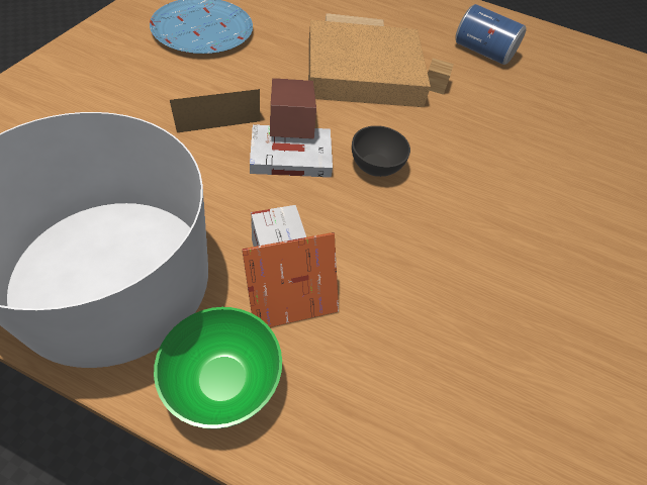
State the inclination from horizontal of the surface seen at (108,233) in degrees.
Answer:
0°.
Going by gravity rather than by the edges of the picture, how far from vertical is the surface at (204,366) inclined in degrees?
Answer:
87°.
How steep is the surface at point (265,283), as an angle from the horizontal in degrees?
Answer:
59°.
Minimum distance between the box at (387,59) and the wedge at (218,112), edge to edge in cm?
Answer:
9.3 centimeters.
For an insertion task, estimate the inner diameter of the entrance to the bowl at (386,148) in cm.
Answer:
8.1 centimeters.
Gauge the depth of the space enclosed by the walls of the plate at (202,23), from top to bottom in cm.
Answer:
1.0 centimeters.
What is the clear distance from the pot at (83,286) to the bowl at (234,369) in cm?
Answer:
1.1 centimeters.
